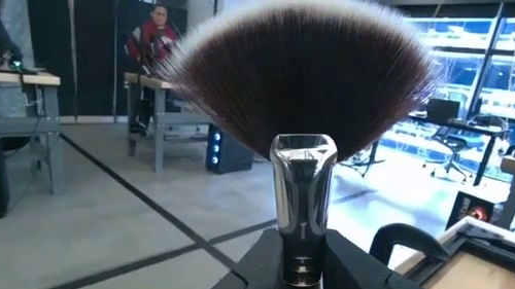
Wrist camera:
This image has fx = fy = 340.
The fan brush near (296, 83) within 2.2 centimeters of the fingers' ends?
No
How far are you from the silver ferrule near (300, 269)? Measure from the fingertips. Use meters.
Approx. 0.016 meters
